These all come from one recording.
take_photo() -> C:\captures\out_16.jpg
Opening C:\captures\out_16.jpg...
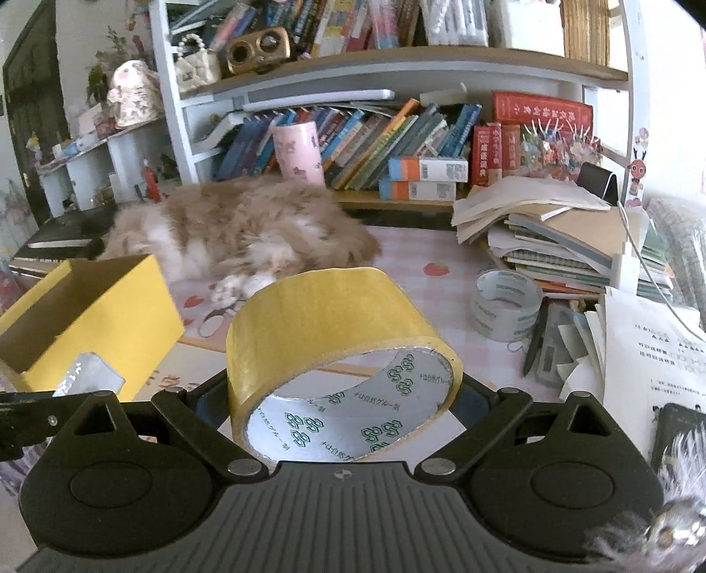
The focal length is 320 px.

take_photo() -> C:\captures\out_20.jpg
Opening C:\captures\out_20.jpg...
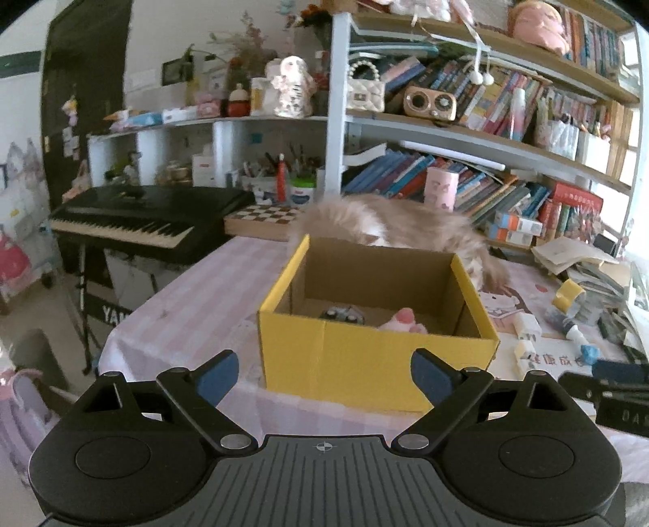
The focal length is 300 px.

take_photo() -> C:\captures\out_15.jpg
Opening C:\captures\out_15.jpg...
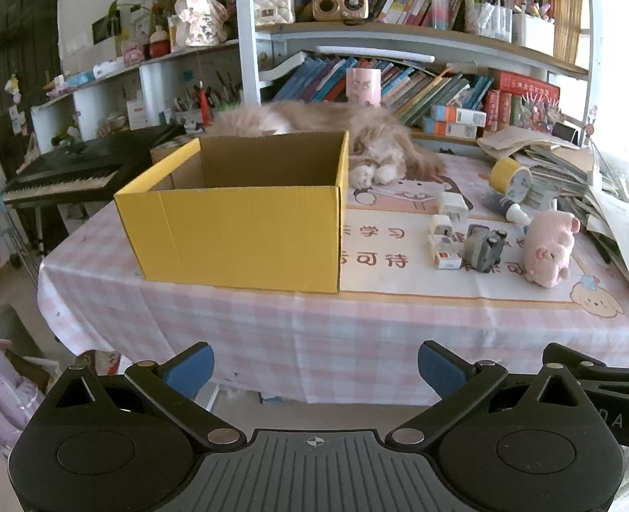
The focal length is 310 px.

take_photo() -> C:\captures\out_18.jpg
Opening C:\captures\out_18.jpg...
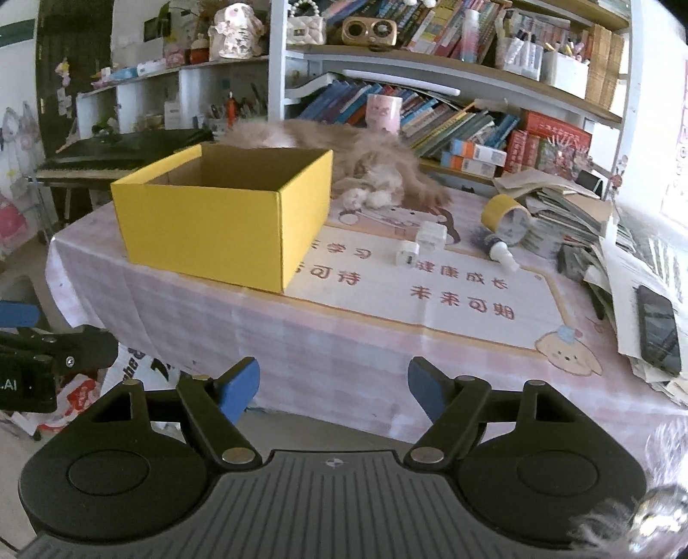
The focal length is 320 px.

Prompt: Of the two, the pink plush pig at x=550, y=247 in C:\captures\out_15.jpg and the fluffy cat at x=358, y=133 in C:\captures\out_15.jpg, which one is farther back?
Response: fluffy cat

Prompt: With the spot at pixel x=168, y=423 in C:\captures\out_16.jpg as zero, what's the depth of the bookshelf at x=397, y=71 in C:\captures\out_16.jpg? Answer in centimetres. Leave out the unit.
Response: 50.5

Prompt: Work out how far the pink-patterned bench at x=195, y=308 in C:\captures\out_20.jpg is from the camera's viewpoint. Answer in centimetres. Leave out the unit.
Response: 46.9

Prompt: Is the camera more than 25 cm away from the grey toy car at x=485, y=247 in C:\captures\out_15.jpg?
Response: Yes

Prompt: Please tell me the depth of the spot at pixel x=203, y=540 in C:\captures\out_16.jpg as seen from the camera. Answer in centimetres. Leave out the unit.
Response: 3.6

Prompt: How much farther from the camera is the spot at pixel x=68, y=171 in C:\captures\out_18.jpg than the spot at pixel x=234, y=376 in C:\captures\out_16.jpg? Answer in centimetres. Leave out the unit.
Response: 73.9

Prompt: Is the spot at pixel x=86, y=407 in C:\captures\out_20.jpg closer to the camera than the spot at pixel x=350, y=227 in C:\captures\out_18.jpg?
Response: Yes

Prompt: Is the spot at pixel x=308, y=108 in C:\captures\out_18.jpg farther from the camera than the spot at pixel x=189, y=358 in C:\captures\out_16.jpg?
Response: Yes

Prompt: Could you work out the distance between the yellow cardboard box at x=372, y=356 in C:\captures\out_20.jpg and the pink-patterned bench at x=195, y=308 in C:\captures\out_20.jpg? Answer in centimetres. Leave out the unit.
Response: 32.3

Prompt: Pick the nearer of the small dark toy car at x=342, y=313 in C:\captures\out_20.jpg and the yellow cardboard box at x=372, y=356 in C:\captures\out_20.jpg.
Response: yellow cardboard box

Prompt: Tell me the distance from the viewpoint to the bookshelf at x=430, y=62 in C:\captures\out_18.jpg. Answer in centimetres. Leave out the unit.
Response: 61.8

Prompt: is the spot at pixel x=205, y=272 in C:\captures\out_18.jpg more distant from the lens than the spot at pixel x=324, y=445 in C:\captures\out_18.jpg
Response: No

